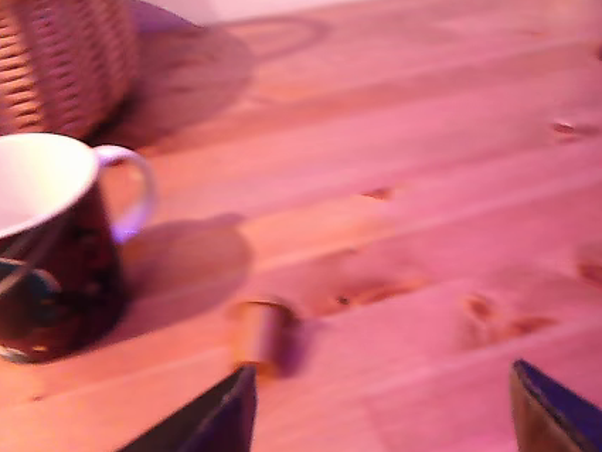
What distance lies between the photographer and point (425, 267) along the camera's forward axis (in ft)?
1.079

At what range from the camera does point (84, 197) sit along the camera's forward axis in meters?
0.276

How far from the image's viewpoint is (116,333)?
313 millimetres

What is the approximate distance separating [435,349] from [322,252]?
8.7cm

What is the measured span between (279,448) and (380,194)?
174 mm

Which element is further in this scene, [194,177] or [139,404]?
[194,177]

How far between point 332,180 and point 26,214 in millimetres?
171

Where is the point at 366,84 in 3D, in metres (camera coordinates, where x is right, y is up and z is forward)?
(0.050, 0.109, 0.493)

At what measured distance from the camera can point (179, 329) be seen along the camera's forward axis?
31.2 centimetres

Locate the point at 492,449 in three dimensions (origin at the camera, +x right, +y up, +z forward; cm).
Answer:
(7.4, -8.7, 24.5)

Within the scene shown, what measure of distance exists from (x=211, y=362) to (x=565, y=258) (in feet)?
0.606

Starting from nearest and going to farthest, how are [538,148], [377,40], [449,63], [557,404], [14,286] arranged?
1. [557,404]
2. [14,286]
3. [538,148]
4. [449,63]
5. [377,40]

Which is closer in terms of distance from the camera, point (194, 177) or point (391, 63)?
point (194, 177)

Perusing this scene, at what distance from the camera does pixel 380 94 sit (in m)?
0.479

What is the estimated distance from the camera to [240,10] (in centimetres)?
60.2

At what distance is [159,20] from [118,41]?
0.164 m

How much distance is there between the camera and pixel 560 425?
0.324 ft

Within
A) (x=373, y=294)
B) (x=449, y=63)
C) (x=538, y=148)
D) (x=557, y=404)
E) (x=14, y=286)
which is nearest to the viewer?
(x=557, y=404)

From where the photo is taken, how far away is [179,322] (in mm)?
315

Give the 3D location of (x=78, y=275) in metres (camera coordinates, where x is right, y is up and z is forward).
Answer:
(-0.095, -0.021, 0.284)

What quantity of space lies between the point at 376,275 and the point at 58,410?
15.7 cm

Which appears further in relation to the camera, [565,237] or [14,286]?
[565,237]

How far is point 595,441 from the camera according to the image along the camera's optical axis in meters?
0.091
